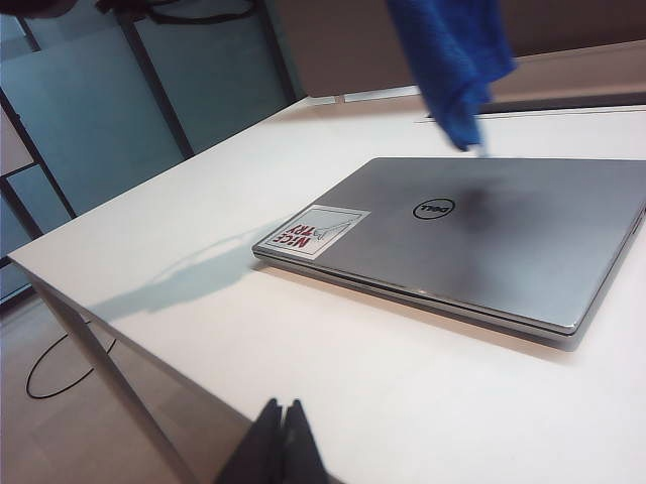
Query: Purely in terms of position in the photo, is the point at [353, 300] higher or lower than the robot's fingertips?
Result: Higher
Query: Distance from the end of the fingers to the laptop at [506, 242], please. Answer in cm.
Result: Approximately 31 cm
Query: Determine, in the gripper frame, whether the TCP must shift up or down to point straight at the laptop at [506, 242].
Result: Down
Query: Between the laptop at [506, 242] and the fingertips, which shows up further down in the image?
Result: The fingertips
